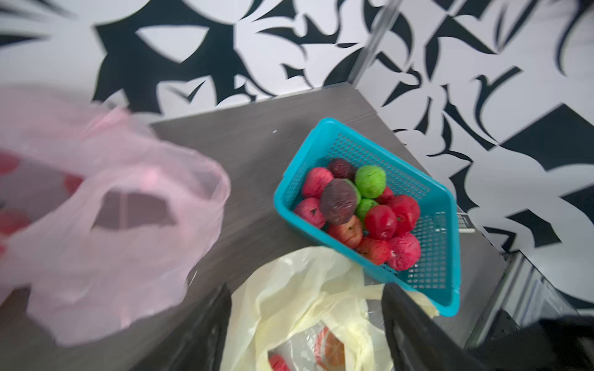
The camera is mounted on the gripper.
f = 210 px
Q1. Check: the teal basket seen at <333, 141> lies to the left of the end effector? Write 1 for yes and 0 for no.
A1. 0

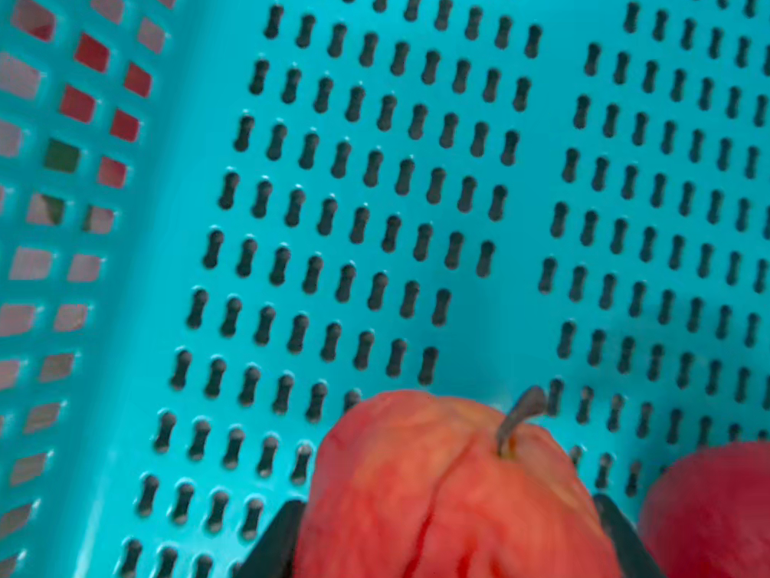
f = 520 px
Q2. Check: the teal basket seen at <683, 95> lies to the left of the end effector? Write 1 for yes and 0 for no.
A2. 0

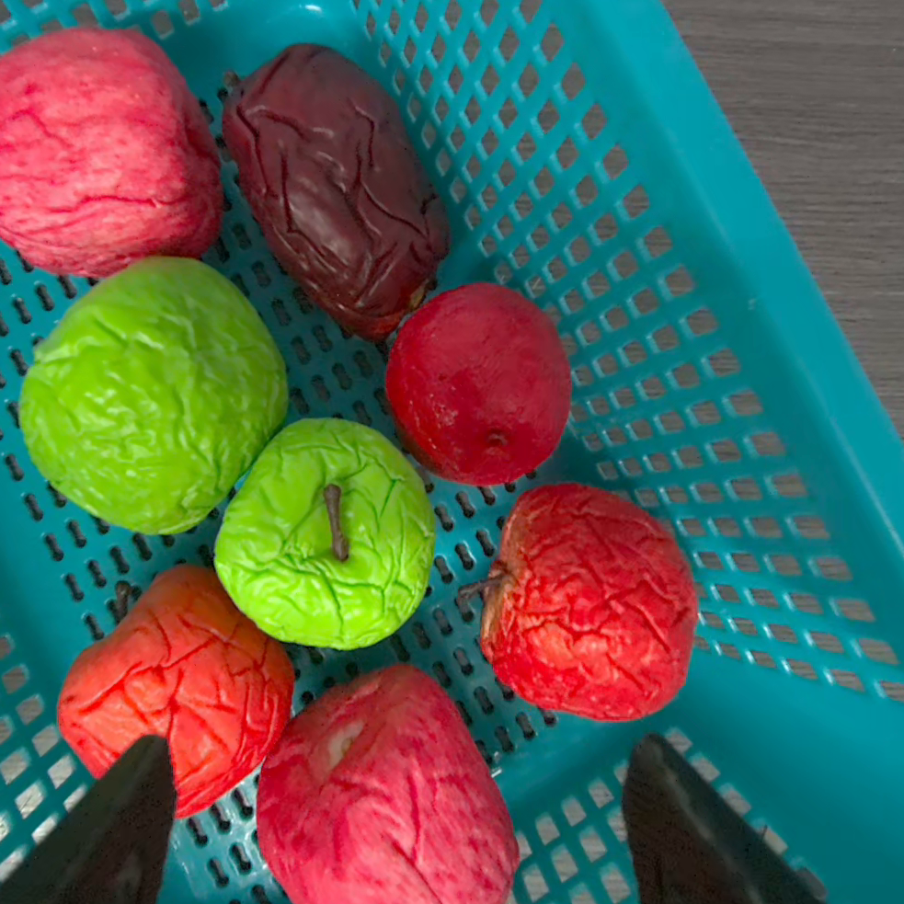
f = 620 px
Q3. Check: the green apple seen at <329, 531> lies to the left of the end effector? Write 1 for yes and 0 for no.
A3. 1

